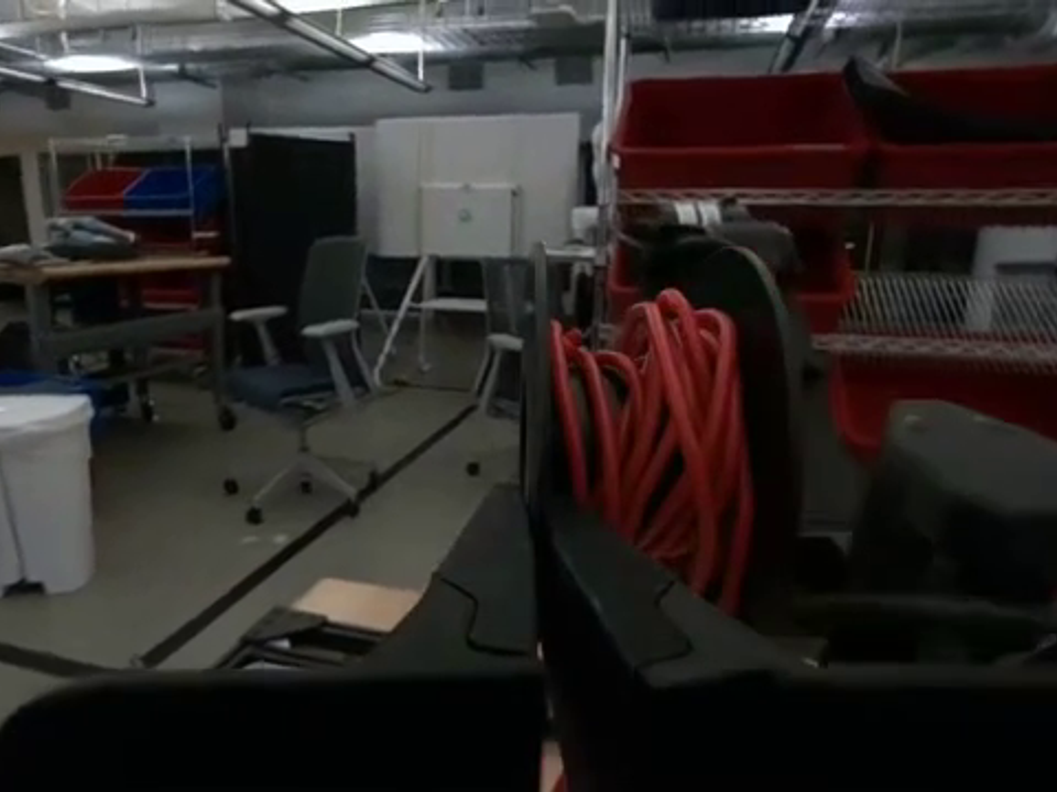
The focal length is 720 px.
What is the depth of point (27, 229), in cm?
547.2
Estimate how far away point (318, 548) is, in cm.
265.3
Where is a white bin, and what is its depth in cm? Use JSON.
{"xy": [7, 438], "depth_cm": 210.8}
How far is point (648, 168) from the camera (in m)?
1.661
